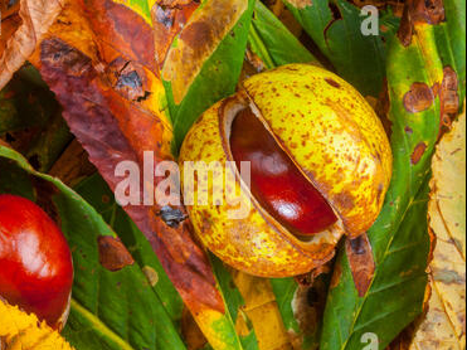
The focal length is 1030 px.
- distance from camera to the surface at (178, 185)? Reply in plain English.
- The distance from the camera to the surface at (178, 185) is 0.240 metres.
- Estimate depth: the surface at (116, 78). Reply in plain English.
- Seen from the camera, the surface at (116, 78) lies at a depth of 0.233 metres.
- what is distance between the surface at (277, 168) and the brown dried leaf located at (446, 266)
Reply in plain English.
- The vector from the surface at (277, 168) to the brown dried leaf located at (446, 266) has a length of 0.045 metres.
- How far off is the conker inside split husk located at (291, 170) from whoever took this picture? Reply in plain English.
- The distance from the camera to the conker inside split husk located at (291, 170) is 0.229 metres.
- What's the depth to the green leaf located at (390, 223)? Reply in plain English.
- From where the picture was taken, the green leaf located at (390, 223) is about 0.250 metres away.
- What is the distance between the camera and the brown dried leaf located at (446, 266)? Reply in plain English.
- In camera coordinates, the brown dried leaf located at (446, 266) has a depth of 0.236 metres.
